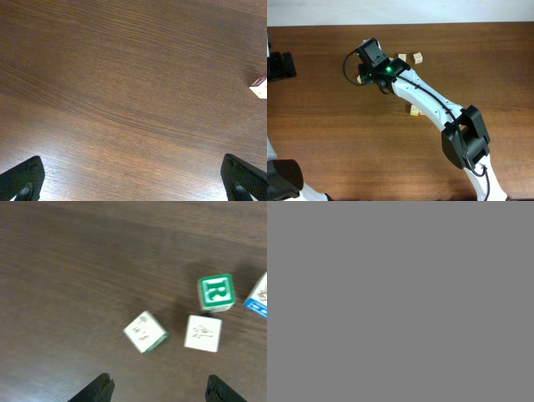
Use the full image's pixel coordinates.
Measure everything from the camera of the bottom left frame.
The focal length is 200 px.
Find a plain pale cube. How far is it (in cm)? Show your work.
Pixel: (204, 334)
Endpoints: (186, 330), (220, 336)
Size in the image = sqrt((220 - 186)^2 + (336 - 330)^2) = 35 px
Real size: about 3.1 cm
Distance = focal length * real size / size in the image = 200 * 3.1 / 35 = 17.7 cm
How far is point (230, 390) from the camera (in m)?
0.075
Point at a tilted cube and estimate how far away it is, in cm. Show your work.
Pixel: (146, 331)
Endpoints: (133, 343), (157, 322)
Size in the image = sqrt((157 - 133)^2 + (343 - 322)^2) = 32 px
Real size: about 3.2 cm
Distance = focal length * real size / size in the image = 200 * 3.2 / 32 = 20.0 cm
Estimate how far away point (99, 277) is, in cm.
25.2
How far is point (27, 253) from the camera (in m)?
0.281
